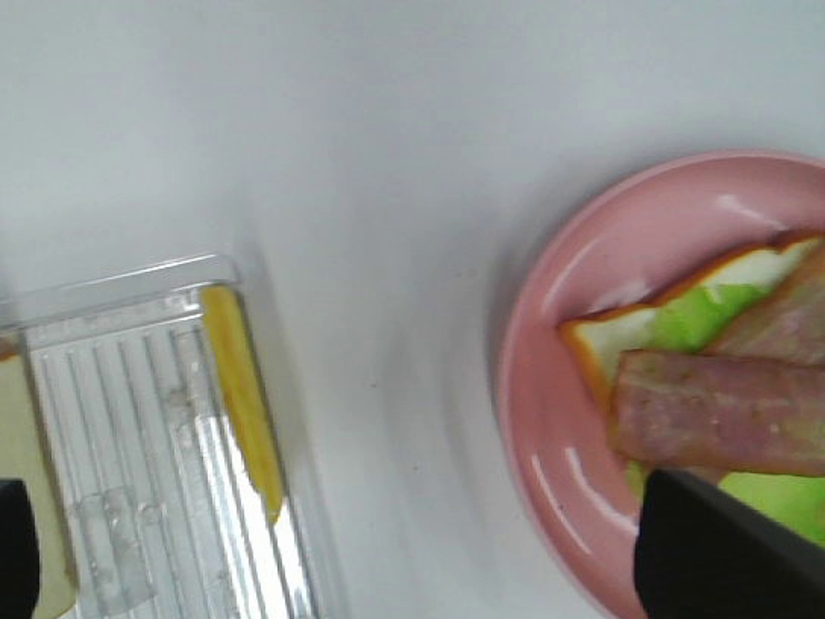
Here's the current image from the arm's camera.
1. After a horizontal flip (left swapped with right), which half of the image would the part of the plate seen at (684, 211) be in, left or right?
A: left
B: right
A: left
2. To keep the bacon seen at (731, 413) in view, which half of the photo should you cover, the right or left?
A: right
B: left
B: left
